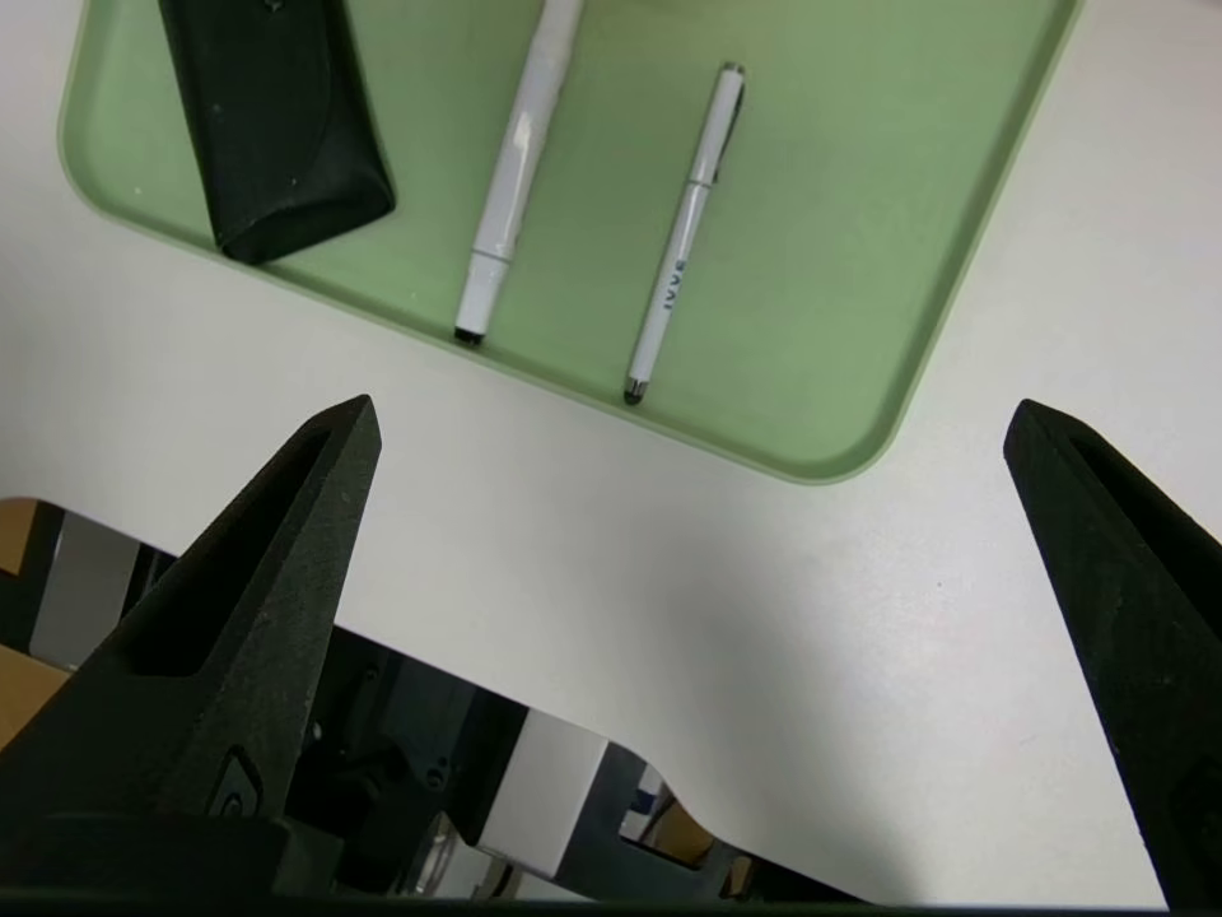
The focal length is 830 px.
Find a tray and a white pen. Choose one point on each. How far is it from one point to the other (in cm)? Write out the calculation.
Tray: pixel (891, 80), depth ≈ 32.4 cm
White pen: pixel (732, 78), depth ≈ 32.7 cm
Difference in the image plane ≈ 6.2 cm
Depth difference = 32.7 - 32.4 = 0.3 cm
Straight-line distance = √(difference in the image plane² + depth difference²) = √(6.2² + 0.3²) = 6.2 cm
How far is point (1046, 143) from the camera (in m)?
0.321
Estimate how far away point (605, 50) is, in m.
0.335
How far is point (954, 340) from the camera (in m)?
0.337
